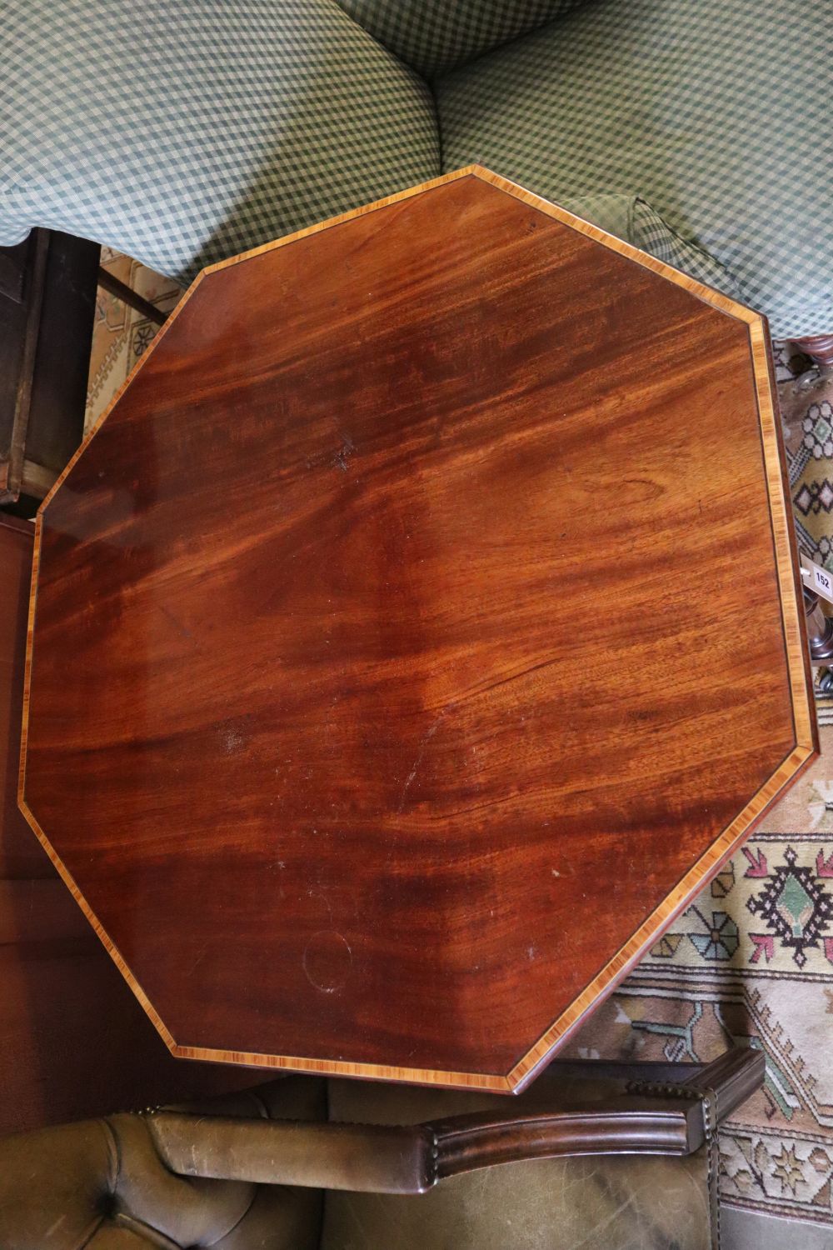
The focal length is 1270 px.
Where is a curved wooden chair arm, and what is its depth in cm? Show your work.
Position in the image: (458, 1135)
Edges: (169, 1165), (758, 1085)
Apparent span = sqrt((758 - 169)**2 + (1165 - 1085)**2) = 594 px
True span ~ 62.0 cm
Depth = focal length * true span / apparent span = 1270 * 62.0 / 594 = 132.6 cm
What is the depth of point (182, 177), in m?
1.64
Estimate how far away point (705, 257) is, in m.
1.57
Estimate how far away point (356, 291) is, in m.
1.44
